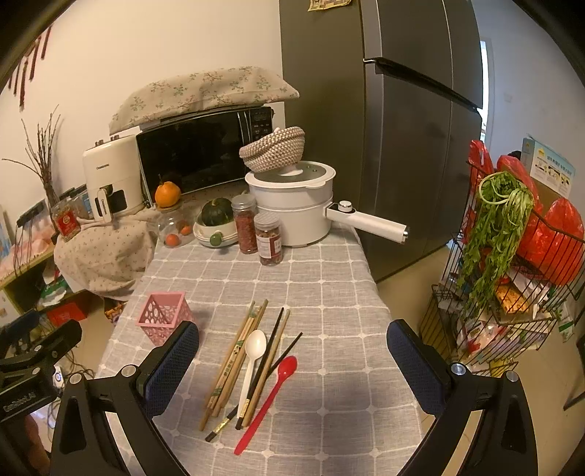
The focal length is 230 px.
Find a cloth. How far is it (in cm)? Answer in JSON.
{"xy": [344, 415], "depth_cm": 25.8}
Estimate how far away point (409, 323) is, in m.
0.732
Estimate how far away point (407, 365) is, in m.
0.080
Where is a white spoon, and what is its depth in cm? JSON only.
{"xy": [255, 346], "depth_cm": 35.8}
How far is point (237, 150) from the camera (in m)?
0.656
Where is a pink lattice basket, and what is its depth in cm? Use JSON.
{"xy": [165, 311], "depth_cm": 36.1}
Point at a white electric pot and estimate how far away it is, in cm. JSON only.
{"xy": [297, 192], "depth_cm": 48.8}
